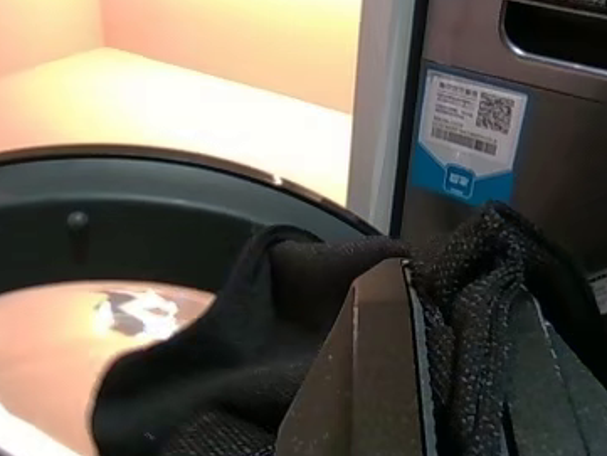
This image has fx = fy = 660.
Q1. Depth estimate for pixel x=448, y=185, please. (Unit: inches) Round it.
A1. ~15 in

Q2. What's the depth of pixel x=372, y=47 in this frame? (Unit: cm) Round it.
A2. ~36 cm

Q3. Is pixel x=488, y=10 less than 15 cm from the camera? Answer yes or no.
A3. no

